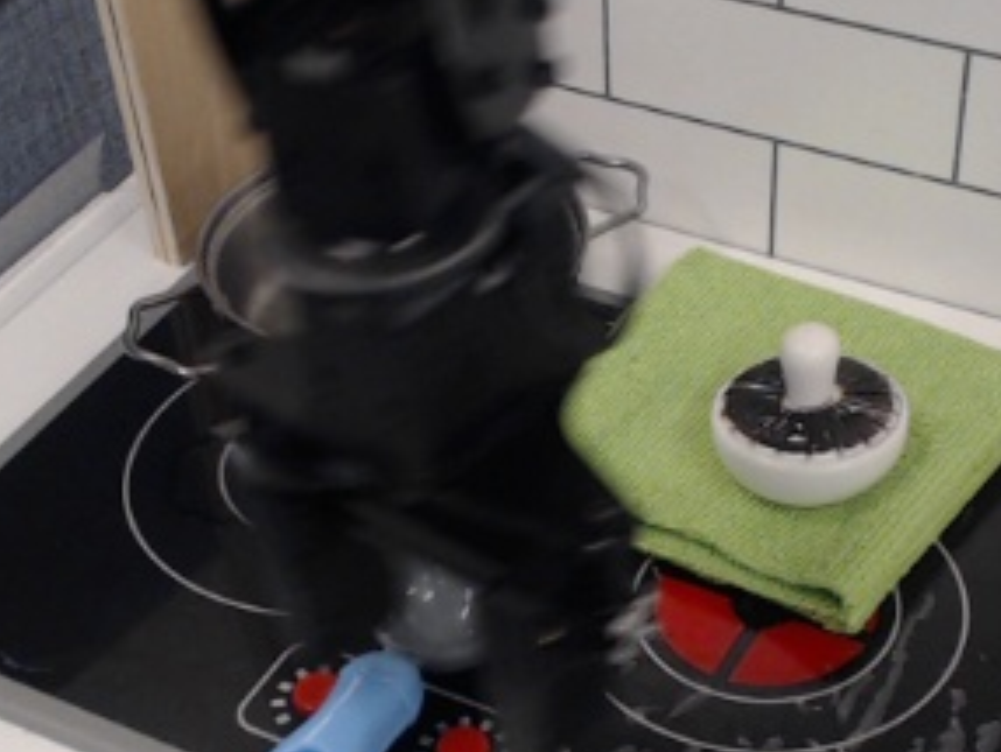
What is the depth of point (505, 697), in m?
0.404
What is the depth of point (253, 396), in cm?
41.9
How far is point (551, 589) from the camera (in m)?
0.381
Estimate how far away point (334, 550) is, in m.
0.440
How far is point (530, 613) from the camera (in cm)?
38.1
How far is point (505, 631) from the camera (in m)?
0.389
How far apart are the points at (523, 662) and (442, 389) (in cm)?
5.2
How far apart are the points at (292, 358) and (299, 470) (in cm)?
2.4
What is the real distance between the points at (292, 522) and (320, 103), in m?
0.108
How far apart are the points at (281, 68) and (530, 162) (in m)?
0.054
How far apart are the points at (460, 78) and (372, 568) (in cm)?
14.3
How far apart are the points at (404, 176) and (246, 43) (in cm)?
3.2
